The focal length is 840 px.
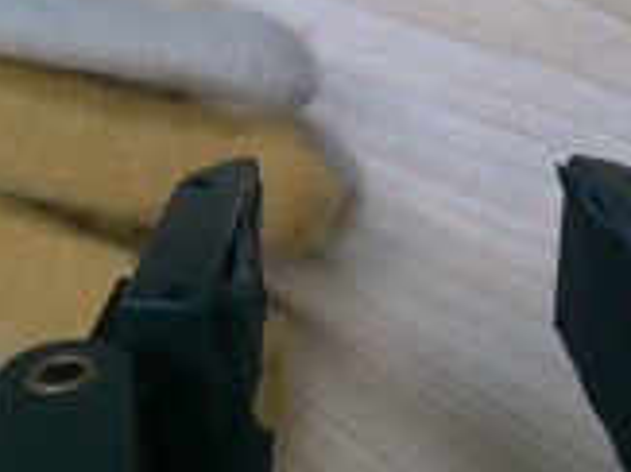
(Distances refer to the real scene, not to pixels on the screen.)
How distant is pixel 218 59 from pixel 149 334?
60 millimetres

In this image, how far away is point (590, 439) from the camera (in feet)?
0.42

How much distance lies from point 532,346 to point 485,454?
0.061ft

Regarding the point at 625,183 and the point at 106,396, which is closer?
the point at 106,396

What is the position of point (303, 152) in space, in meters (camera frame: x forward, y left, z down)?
(0.128, 0.002, -0.013)

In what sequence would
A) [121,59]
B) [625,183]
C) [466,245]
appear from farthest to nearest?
[466,245]
[121,59]
[625,183]

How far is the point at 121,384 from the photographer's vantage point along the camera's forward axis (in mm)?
66

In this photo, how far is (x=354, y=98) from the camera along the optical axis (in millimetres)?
158

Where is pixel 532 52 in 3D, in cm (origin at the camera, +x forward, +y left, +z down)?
(15.6, -4.1, -3.5)

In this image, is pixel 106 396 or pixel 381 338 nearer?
pixel 106 396

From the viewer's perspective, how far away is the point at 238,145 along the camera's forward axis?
12.6cm

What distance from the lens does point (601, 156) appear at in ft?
0.48

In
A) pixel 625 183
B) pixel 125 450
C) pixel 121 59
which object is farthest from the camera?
pixel 121 59

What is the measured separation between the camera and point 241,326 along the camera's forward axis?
8.1 cm

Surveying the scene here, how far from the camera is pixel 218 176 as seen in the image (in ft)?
0.32

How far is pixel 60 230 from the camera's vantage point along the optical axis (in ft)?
0.41

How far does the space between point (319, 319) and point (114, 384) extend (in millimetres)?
78

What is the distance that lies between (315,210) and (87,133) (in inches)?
1.40

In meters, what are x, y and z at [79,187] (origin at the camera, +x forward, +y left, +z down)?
(0.120, 0.033, -0.007)

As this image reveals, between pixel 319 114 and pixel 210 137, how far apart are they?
0.123 ft

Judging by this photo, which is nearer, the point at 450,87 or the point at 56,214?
the point at 56,214

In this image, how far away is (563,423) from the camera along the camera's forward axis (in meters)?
0.13

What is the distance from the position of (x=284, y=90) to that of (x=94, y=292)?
41 millimetres
